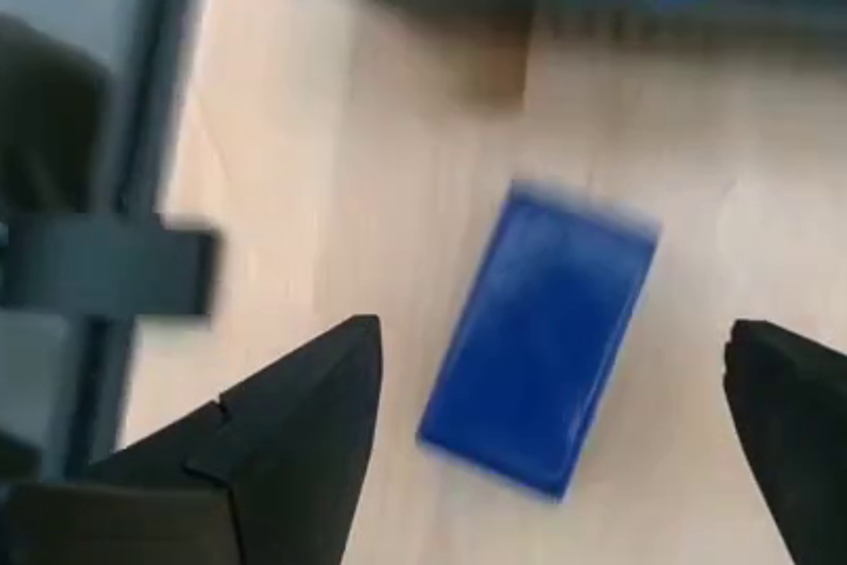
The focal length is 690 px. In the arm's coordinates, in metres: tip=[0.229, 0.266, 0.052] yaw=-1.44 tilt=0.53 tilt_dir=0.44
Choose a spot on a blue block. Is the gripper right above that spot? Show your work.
Blue block: at (540, 367)
Going straight down, the gripper lands at: (562, 337)
Gap right in the picture ~ -0.005 m
Gap up in the picture ~ -0.006 m
Picture right, in the arm's axes = (cos(yaw), sin(yaw)) = (cos(-1.44), sin(-1.44)) = (0.130, -0.991)
Picture up, in the arm's axes = (-sin(yaw), cos(yaw)) = (0.991, 0.130)
Move = gap right * picture right + gap up * picture up = -0.005 * (0.130, -0.991) + (-0.006) * (0.991, 0.130) = (-0.007, 0.004) m
New position = tip + move = (0.229, 0.266) + (-0.007, 0.004) = (0.222, 0.270) m
Length of the move = sqrt((-0.007)**2 + 0.004**2) = 0.008 m
Lined up (within 0.02 m)? 0.008 < 0.02, so yes
